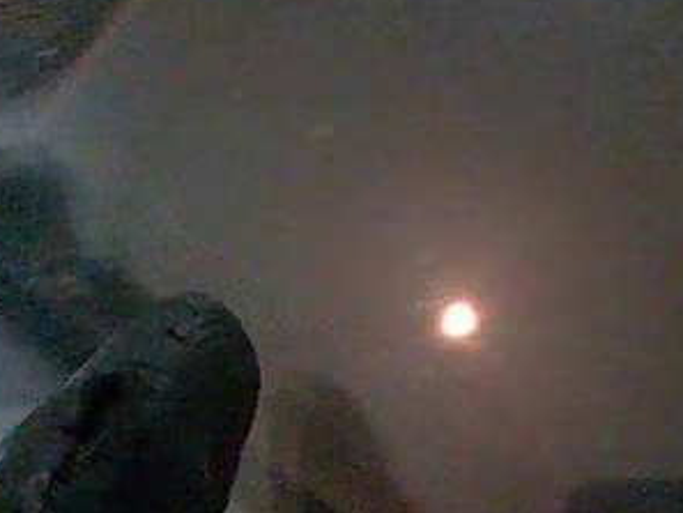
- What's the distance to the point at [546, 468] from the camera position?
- 12.2 cm.
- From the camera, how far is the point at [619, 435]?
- 12.1 cm.
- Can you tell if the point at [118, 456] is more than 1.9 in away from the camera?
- Yes.
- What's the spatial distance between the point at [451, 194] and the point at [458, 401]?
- 3.4 cm.
